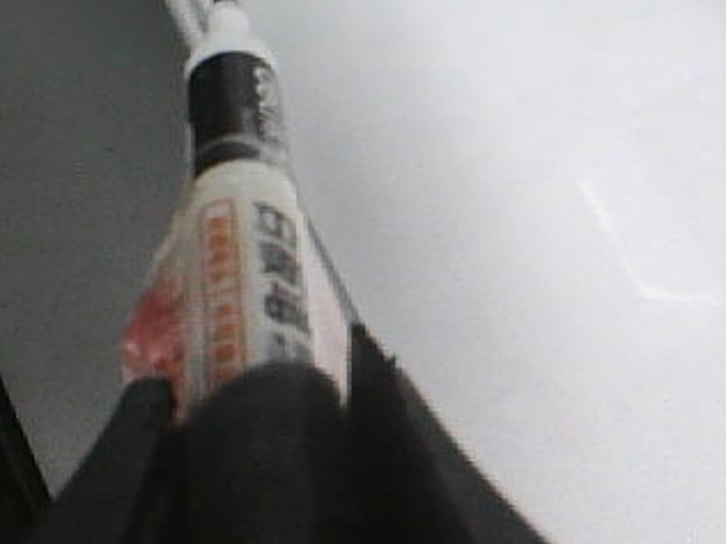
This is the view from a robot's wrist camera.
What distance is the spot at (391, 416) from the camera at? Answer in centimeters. about 10.1 cm
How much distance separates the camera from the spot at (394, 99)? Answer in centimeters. about 40.9 cm
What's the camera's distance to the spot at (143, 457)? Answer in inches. about 3.7 in
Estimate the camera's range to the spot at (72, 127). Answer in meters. about 1.126 m
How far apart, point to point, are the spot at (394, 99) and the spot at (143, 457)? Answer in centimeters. about 32.6 cm
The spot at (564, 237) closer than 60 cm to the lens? yes
